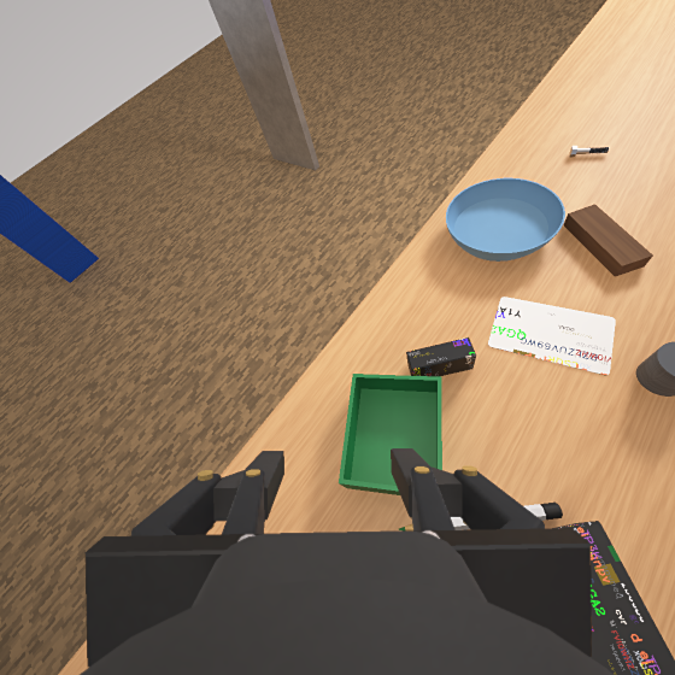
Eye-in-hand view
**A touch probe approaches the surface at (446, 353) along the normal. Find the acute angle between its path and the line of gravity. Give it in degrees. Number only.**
1

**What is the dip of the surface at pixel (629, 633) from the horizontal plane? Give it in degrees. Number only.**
0

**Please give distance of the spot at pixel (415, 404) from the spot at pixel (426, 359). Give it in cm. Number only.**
3.8

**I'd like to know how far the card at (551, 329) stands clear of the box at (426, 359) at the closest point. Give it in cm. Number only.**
1.9

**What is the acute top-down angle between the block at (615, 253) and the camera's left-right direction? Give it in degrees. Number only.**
76

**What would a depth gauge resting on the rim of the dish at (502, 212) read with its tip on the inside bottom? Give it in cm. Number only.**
1.8

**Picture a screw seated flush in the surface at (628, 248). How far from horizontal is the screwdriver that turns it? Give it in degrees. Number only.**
90

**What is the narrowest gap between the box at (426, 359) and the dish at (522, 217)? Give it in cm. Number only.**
9.3

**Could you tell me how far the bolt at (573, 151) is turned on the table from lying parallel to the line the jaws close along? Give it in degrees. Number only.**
18

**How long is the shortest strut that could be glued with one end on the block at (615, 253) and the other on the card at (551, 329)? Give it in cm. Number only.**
4.3

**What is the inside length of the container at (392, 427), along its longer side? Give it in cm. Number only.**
7.6

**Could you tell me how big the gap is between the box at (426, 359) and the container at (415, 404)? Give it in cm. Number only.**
0.6

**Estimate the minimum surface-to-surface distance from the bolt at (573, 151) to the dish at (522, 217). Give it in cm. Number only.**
8.2

